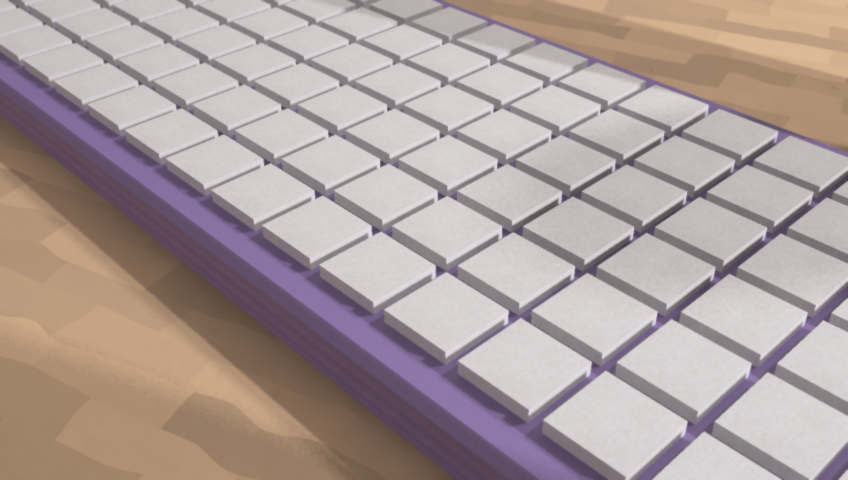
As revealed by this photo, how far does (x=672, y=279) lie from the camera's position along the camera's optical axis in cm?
17.7

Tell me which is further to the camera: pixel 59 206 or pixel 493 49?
pixel 493 49

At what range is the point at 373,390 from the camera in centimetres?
16.6

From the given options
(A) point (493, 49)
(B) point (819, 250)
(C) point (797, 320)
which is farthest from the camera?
(A) point (493, 49)

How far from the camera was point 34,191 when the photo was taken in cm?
23.7

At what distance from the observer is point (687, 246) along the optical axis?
18.7cm

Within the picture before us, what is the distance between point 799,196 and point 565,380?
3.11 inches

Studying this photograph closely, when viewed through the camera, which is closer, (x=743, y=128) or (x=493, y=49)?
(x=743, y=128)

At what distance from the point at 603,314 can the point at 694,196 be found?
0.167 feet

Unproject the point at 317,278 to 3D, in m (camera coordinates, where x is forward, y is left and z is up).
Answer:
(0.184, 0.021, -0.008)

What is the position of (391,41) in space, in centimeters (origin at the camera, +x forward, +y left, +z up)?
(26.8, 0.9, 5.7)

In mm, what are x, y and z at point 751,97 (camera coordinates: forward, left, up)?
(274, -96, 42)

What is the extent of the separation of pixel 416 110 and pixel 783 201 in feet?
0.292

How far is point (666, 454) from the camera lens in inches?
5.75

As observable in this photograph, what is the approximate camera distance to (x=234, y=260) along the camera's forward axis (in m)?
0.190

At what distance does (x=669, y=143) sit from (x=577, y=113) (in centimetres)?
2.5

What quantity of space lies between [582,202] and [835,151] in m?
0.068

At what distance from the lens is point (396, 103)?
239 millimetres

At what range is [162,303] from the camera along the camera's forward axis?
0.200 metres

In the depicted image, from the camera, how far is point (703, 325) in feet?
0.547

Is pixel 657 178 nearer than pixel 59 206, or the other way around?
pixel 657 178

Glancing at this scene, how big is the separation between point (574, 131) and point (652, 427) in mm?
95

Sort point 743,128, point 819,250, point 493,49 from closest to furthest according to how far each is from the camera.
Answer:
point 819,250 < point 743,128 < point 493,49
